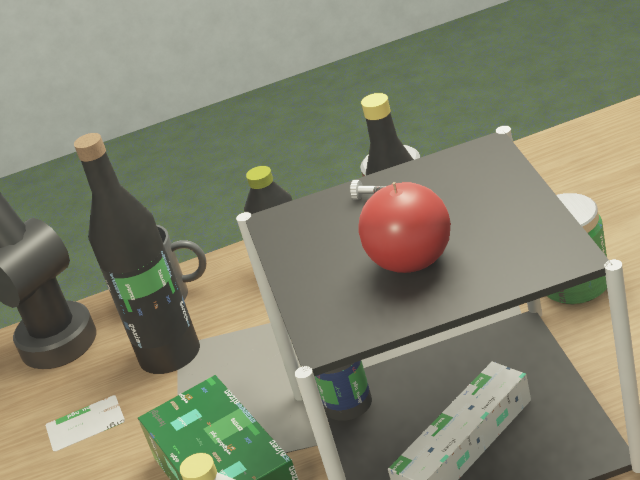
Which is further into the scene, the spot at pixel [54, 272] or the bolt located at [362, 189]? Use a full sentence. In terms of distance to the camera, between the spot at pixel [54, 272] and the bolt located at [362, 189] the larger belongs to the spot at pixel [54, 272].
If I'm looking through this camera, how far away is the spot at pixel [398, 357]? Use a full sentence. The distance between the lens and the spot at pixel [398, 357] is 1.44 meters.
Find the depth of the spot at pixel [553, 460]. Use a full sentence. From the look of it, the spot at pixel [553, 460] is 1.26 meters from the camera.
